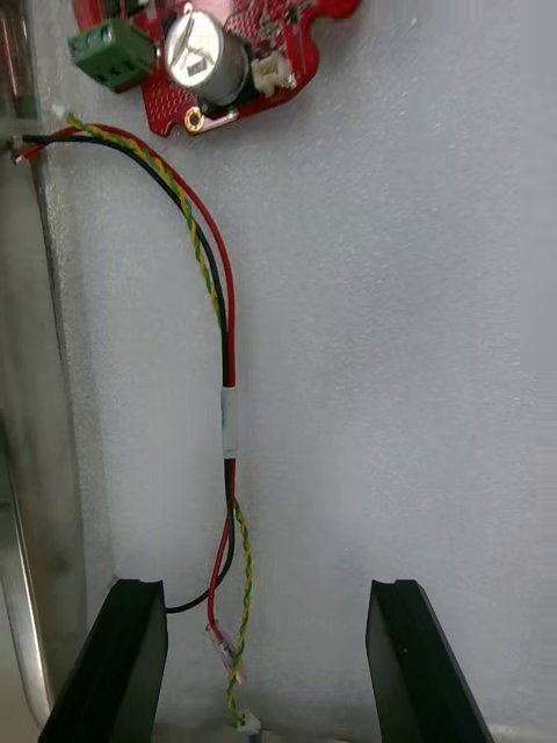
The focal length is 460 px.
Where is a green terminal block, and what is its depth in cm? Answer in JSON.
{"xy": [115, 52], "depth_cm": 11.7}
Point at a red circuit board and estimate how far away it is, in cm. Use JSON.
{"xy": [263, 27], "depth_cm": 11.2}
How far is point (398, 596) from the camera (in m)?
0.10
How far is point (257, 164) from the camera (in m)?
0.13
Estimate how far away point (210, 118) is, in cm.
12.3
